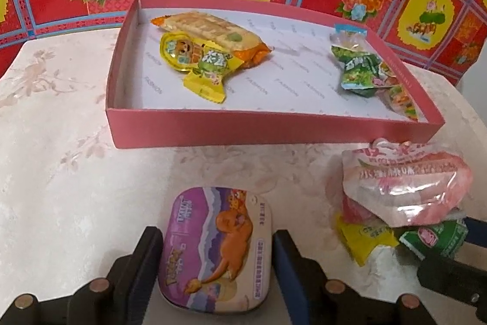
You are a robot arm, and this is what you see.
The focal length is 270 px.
If you stood in front of the camera, facing it, which way, right or left, would you turn your head to look straight at the pink tray near (140, 121)? Answer: right
Which way should the camera pan to push the pink tray near (140, 121) out of the frame as quickly as possible: left or right? Answer: right
